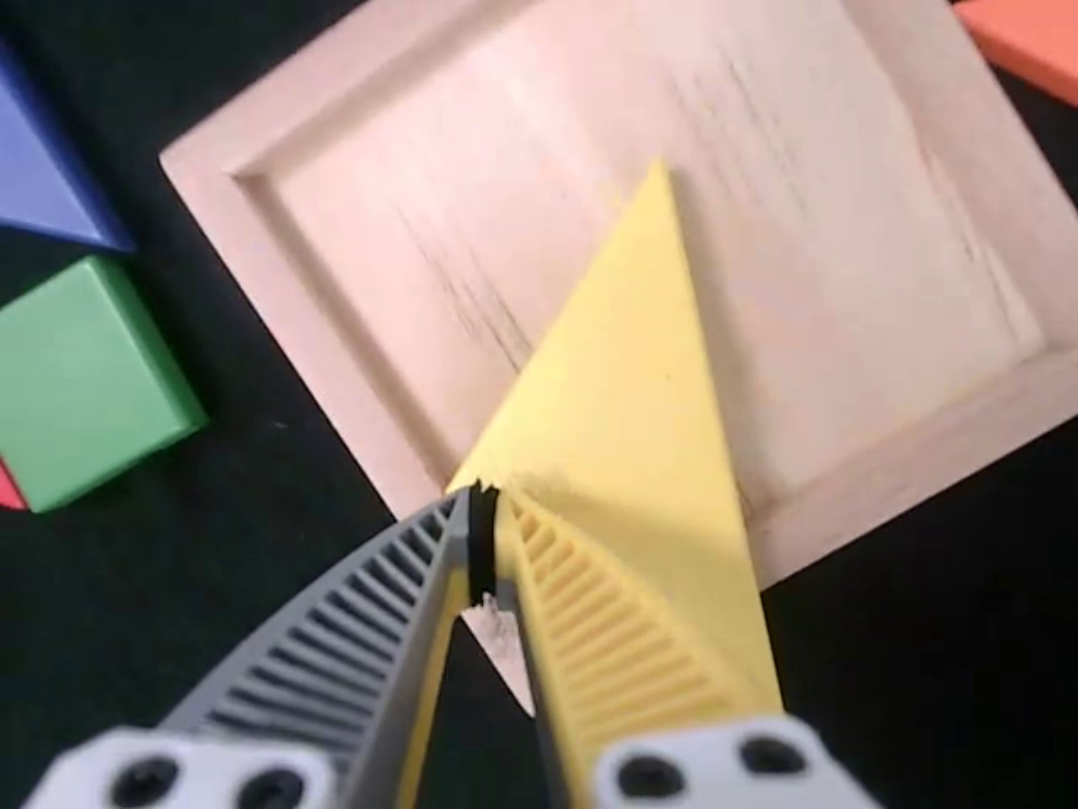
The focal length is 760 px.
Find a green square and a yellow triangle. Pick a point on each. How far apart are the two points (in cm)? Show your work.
Green square: at (95, 391), depth ≈ 13.3 cm
Yellow triangle: at (603, 430), depth ≈ 12.7 cm
Offset in the image plane ≈ 8.8 cm
Depth offset = 13.3 - 12.7 = 0.6 cm
Total distance = √(offset in the image plane² + depth offset²) = √(8.8² + 0.6²) = 8.8 cm
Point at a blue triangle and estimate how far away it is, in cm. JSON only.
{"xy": [51, 194], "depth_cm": 13.4}
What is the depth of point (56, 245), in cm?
14.1
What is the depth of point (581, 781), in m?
0.072
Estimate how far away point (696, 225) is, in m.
0.132
